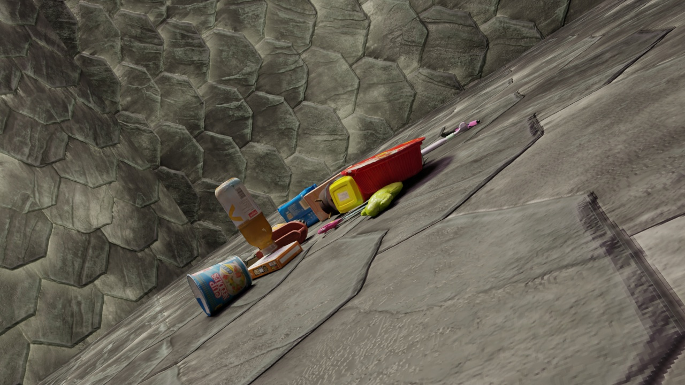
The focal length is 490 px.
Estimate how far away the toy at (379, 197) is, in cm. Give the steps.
Edge pixels: (365, 216), (399, 181)
Actual size parallel to the image plane ≈ 9.2 cm
Apparent size = sqrt((399 - 365)^2 + (216 - 181)^2) = 49 px
Distance from the camera = focal length * actual size / apparent size = 490 * 9.2 / 49 = 92.0 cm
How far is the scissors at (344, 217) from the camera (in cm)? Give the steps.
Edge pixels: (317, 232), (367, 203)
Actual size parallel to the image plane ≈ 12.7 cm
Apparent size = sqrt((367 - 317)^2 + (232 - 203)^2) = 58 px
Distance from the camera = focal length * actual size / apparent size = 490 * 12.7 / 58 = 107.3 cm
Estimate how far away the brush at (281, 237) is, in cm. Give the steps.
Edge pixels: (256, 253), (307, 234)
Actual size parallel to the image plane ≈ 13.2 cm
Apparent size = sqrt((307 - 256)^2 + (253 - 234)^2) = 54 px
Distance from the camera = focal length * actual size / apparent size = 490 * 13.2 / 54 = 119.8 cm
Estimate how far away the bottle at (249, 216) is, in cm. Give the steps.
Edge pixels: (223, 182), (272, 252)
Actual size parallel to the image plane ≈ 19.5 cm
Apparent size = sqrt((272 - 223)^2 + (252 - 182)^2) = 85 px
Distance from the camera = focal length * actual size / apparent size = 490 * 19.5 / 85 = 112.4 cm
